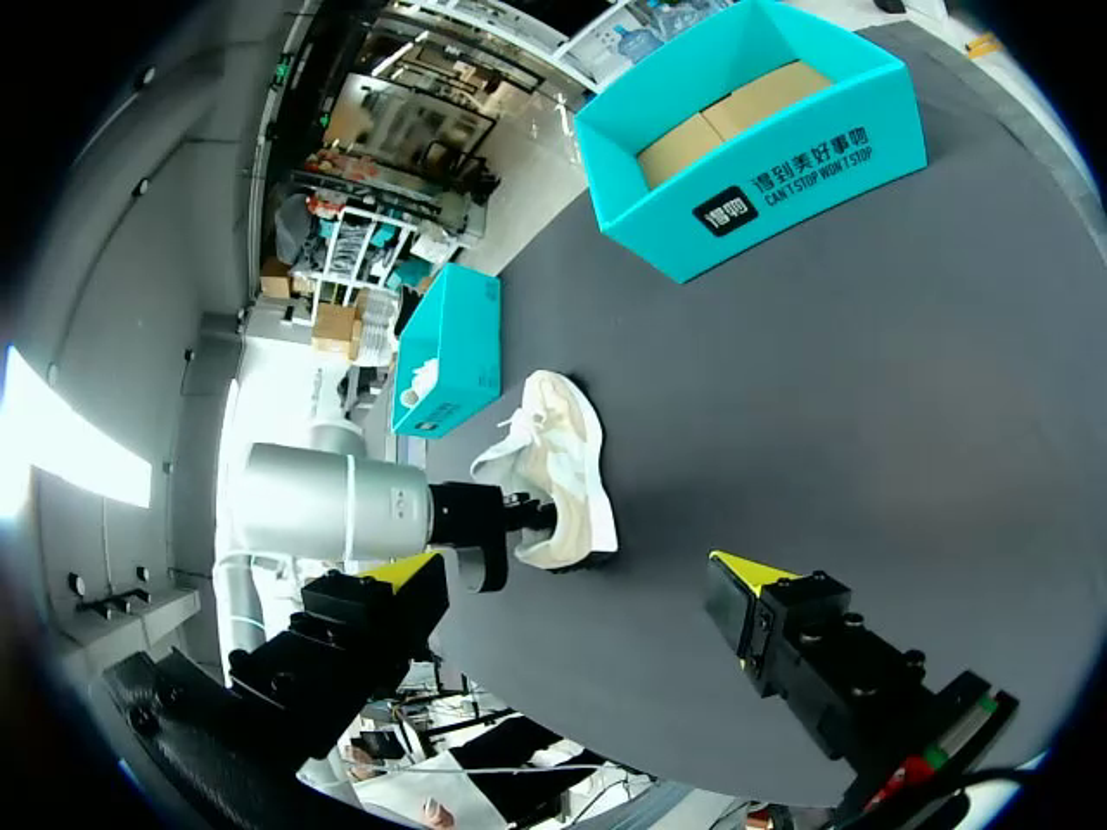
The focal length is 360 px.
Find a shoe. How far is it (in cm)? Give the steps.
Position in the image: (547, 457)
Endpoints: (516, 410), (589, 556)
Span in the image = √((589 − 516)² + (556 − 410)²) = 163 px
Real span ≈ 21.1 cm
Depth = focal length × real span / span in the image = 360 × 21.1 / 163 = 46.6 cm
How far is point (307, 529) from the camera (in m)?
0.225
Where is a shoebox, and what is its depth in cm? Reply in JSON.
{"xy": [452, 329], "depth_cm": 67.2}
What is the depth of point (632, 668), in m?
0.396
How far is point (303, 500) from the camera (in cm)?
22.4
